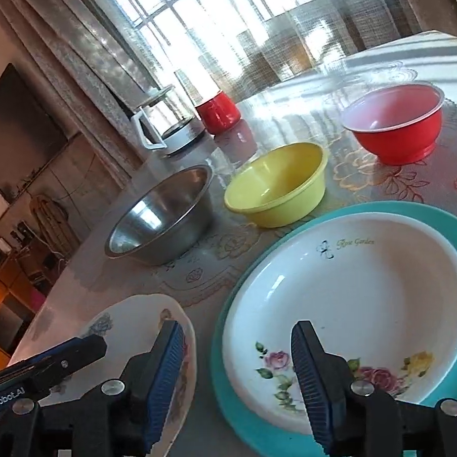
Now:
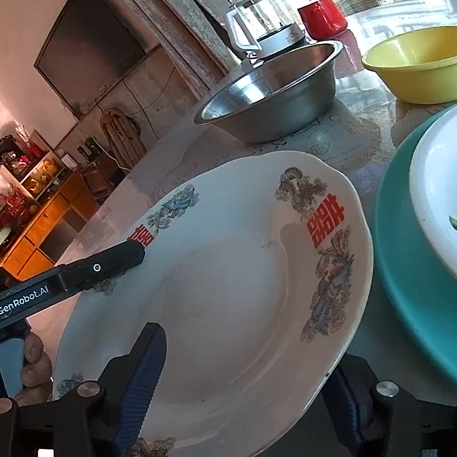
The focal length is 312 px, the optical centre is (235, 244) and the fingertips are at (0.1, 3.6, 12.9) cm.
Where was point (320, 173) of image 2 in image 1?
[178, 317]
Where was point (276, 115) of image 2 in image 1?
[165, 246]
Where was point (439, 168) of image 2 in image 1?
[253, 306]
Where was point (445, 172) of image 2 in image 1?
[259, 307]
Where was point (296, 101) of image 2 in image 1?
[180, 232]
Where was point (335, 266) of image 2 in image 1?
[181, 383]
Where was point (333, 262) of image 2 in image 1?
[181, 380]
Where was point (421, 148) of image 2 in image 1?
[241, 292]
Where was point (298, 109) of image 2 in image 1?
[183, 236]
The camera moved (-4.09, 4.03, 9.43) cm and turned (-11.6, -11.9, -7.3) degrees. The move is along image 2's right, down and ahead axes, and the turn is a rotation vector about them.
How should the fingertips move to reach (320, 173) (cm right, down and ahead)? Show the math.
Same point in image 1: (178, 317)
Lens distortion: too large to triangulate
Estimated depth ~ 14.5 cm
Right of the camera ~ 4.1 cm
Down from the camera ~ -3.4 cm
Offset = (right, down, depth) - fingertips = (4.1, -3.4, 14.5) - (0.1, 3.6, 12.9) = (4.0, -7.0, 1.6) cm
Between the fingers? no
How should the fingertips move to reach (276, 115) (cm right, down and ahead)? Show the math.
Same point in image 1: (165, 246)
Lens distortion: too large to triangulate
Estimated depth ~ 26.1 cm
Right of the camera ~ 3.6 cm
Down from the camera ~ -11.5 cm
Offset = (right, down, depth) - fingertips = (3.6, -11.5, 26.1) - (0.1, 3.6, 12.9) = (3.5, -15.1, 13.2) cm
Between the fingers? no
